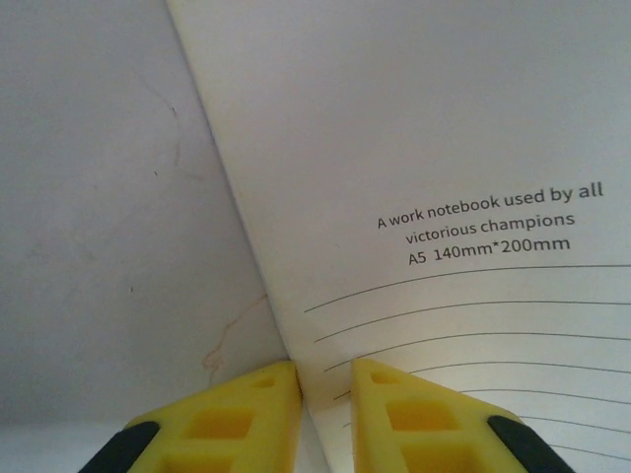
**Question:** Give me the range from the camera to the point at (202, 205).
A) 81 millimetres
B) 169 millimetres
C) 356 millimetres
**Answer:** A) 81 millimetres

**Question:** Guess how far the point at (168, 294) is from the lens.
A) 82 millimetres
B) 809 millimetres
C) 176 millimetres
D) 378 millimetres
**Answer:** A) 82 millimetres

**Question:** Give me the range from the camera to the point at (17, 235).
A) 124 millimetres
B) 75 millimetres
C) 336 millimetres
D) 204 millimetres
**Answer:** B) 75 millimetres

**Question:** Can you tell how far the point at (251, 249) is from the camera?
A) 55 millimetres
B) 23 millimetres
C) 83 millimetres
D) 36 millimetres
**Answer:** C) 83 millimetres

